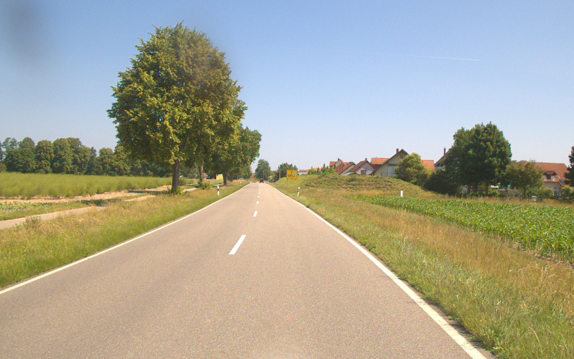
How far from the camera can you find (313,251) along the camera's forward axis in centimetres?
1155

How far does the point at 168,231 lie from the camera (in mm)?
16658

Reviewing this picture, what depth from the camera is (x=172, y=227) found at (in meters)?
18.0

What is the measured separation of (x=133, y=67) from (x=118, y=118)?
357cm

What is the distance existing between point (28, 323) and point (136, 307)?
121 centimetres

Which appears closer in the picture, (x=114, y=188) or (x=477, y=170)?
(x=114, y=188)

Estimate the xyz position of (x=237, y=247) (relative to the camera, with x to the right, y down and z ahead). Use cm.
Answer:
(-116, 151, 1241)

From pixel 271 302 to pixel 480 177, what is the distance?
253 ft

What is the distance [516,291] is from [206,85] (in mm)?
31939

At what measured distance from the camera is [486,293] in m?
6.71

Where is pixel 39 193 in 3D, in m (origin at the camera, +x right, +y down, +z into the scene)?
(-20.11, 1.11, 43.73)

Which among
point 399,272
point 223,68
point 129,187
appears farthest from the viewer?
point 129,187

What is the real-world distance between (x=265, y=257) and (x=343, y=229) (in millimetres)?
6659

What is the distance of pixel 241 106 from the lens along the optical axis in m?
39.1

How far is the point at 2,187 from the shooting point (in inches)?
1701

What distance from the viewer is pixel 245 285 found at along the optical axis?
25.5 ft

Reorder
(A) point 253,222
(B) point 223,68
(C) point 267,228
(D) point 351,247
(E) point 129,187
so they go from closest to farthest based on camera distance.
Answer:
1. (D) point 351,247
2. (C) point 267,228
3. (A) point 253,222
4. (B) point 223,68
5. (E) point 129,187

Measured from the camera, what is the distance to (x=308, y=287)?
7717 mm

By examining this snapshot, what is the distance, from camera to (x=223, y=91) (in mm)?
38417

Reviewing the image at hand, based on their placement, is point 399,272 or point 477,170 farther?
point 477,170

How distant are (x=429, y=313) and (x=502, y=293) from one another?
4.13 ft

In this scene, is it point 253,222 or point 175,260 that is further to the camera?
point 253,222

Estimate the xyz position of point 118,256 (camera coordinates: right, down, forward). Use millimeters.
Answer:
(-3500, 1530, 11140)
